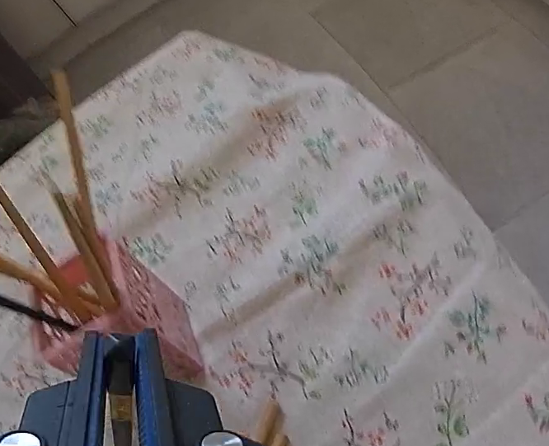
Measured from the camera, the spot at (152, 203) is 45.2 cm away.
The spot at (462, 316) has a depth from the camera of 30.8 cm.
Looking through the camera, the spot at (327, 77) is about 47.9 cm away.
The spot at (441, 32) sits 81.4 cm from the camera.
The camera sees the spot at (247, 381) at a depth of 33.8 cm.
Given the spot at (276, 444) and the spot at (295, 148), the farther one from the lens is the spot at (295, 148).
